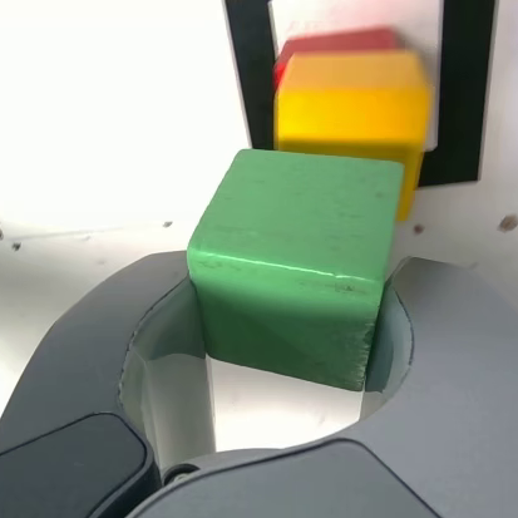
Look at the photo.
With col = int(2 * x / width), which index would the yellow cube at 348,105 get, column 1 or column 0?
column 1
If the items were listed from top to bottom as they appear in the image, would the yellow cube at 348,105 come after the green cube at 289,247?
no
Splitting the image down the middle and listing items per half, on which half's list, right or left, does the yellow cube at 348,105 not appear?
left
